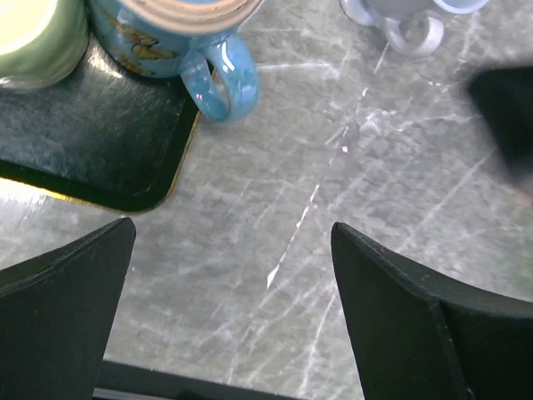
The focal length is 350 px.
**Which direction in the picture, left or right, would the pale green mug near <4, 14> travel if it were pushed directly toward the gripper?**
right

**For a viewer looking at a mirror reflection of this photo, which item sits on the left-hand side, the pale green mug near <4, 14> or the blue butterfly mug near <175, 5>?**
the blue butterfly mug

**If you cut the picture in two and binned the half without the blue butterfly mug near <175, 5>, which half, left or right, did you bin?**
right

